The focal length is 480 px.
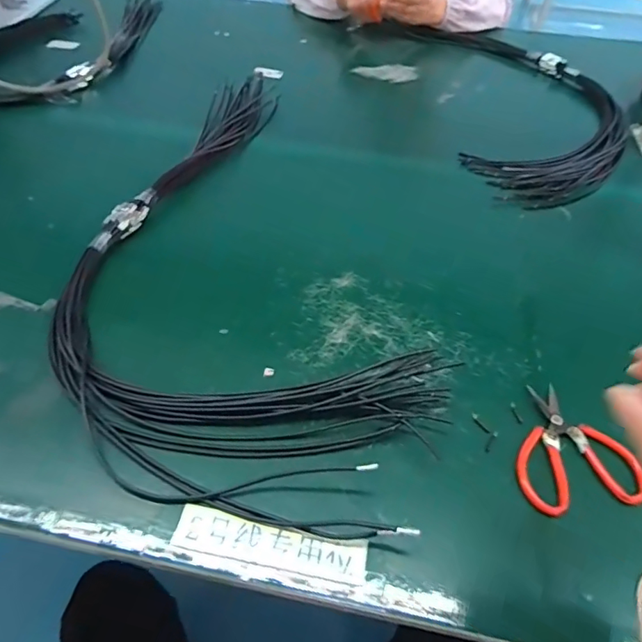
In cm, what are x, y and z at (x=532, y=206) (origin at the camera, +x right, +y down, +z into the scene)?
(31.2, -17.0, 69.7)

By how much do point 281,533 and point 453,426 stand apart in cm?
18.4

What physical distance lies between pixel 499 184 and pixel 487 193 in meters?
0.029

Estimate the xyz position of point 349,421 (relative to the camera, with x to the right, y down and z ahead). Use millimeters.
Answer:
(28, 93, 456)

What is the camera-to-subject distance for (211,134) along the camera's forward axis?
0.790m

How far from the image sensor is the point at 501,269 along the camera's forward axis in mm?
613

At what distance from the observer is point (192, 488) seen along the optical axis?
1.386ft

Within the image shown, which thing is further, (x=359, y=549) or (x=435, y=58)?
(x=435, y=58)

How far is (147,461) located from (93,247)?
283 mm

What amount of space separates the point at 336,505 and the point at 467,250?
379mm

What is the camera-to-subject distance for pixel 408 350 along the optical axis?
52.0 centimetres

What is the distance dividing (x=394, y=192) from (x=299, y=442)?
0.435 meters

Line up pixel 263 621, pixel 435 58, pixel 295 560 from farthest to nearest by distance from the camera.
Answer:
pixel 435 58
pixel 263 621
pixel 295 560

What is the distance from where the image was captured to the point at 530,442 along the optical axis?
0.451 metres

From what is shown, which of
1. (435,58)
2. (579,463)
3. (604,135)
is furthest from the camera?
(435,58)

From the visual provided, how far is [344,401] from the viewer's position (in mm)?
463

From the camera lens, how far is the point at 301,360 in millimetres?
511

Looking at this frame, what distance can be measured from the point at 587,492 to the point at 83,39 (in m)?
1.309

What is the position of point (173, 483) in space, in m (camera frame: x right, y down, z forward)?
(-0.126, 0.140, 0.425)

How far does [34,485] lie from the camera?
440 millimetres

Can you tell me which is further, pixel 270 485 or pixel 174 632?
pixel 174 632

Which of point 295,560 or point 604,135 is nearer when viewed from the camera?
point 295,560

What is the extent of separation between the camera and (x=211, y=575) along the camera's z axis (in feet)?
1.274
